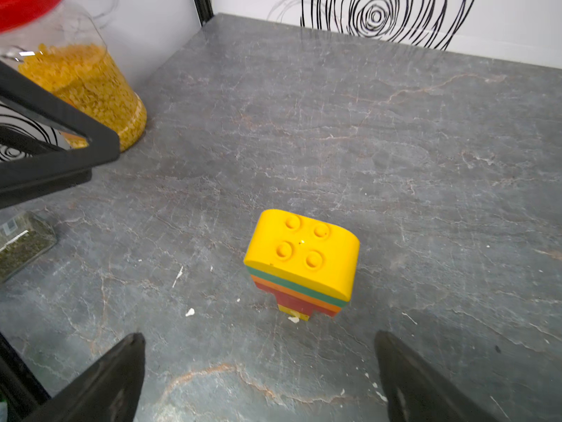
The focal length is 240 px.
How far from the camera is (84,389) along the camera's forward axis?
0.06 meters

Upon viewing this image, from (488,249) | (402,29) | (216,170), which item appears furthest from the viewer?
(402,29)

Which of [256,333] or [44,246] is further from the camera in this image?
[44,246]

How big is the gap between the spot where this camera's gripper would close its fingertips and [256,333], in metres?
0.17

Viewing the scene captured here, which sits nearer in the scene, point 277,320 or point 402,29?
point 277,320

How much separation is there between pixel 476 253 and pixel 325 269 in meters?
0.25

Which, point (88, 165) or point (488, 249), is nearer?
point (88, 165)

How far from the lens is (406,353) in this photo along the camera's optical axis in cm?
8.3

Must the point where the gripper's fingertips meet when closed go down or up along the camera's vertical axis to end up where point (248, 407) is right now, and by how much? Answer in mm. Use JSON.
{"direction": "down", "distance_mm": 120}

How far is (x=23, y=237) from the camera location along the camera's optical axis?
269 millimetres

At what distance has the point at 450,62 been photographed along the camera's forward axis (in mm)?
436

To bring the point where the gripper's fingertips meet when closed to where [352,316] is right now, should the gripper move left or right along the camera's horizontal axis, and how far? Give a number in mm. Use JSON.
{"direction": "right", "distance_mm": 81}

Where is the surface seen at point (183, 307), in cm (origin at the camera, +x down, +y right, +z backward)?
(10.3, -11.3, -26.0)

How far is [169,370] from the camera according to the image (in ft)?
0.77

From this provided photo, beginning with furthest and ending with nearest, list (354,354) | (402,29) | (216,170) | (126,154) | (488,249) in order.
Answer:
(402,29) → (126,154) → (216,170) → (488,249) → (354,354)

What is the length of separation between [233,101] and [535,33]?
50.6 centimetres

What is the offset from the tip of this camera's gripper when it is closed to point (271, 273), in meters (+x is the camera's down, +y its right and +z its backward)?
(-0.016, 0.002, -0.044)

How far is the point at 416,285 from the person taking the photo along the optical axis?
10.46 inches

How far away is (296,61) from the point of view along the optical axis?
47.0 centimetres

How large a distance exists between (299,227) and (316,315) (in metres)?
0.16

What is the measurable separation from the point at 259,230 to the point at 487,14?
1.840 feet

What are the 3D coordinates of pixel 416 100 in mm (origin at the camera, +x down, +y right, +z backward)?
(-165, 214, -398)

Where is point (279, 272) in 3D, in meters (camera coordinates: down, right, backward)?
(0.032, -0.002, -0.131)

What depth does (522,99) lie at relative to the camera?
38.5 cm

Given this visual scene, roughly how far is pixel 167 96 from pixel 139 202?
23.0 centimetres

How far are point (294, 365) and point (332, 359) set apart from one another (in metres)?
0.04

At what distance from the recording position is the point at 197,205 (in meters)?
0.32
